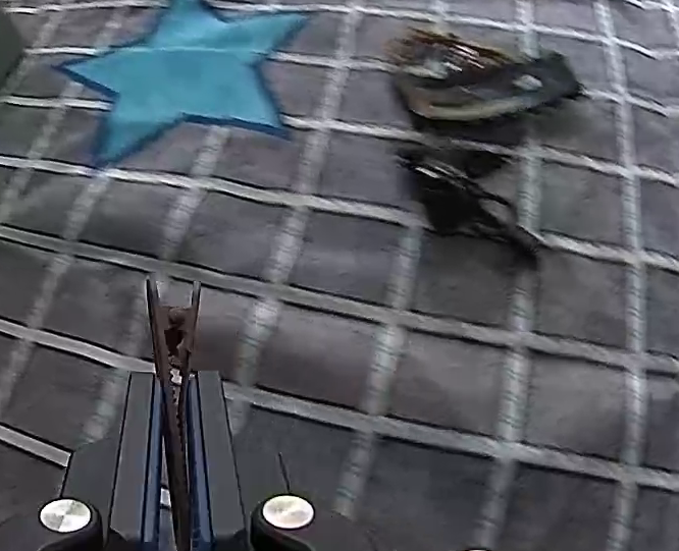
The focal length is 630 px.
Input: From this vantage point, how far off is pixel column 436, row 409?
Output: approximately 19.2 centimeters
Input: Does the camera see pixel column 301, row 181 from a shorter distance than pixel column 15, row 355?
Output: nope
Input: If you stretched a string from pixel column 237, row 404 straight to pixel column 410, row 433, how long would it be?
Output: approximately 5.6 centimeters
